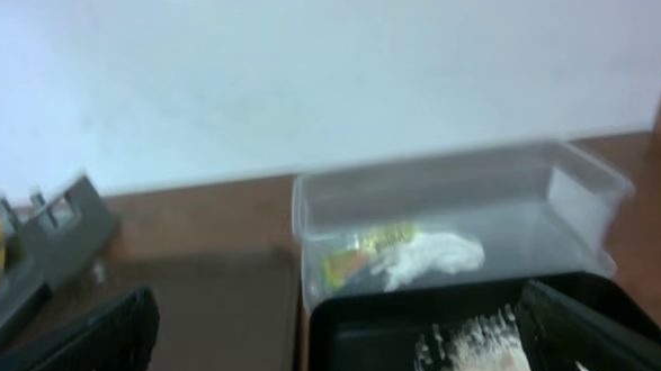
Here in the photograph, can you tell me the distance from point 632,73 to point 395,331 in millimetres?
591

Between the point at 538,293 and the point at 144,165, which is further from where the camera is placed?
the point at 144,165

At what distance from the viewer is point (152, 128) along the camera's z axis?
2.054 feet

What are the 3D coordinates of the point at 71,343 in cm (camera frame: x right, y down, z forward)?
(-4.8, 2.9, 6.7)

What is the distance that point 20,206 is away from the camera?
69.5 cm

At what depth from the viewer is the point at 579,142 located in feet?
2.068

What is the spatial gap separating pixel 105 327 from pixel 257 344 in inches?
12.08

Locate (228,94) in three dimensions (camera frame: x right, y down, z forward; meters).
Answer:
(-0.168, -0.150, 0.600)

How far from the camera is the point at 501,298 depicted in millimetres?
339

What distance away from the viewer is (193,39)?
0.558 metres

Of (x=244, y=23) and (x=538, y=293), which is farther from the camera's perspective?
(x=244, y=23)

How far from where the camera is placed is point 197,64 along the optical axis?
575mm

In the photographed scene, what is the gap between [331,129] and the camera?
2.074ft

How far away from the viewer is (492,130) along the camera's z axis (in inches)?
25.03

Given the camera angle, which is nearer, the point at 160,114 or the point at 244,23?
the point at 244,23

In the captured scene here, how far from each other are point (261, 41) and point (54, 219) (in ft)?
1.241

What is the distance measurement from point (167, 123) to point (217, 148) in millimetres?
93

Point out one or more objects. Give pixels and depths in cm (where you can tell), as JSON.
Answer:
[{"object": "black tray", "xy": [367, 329], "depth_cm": 35.2}, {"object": "clear tub", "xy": [581, 195]}]
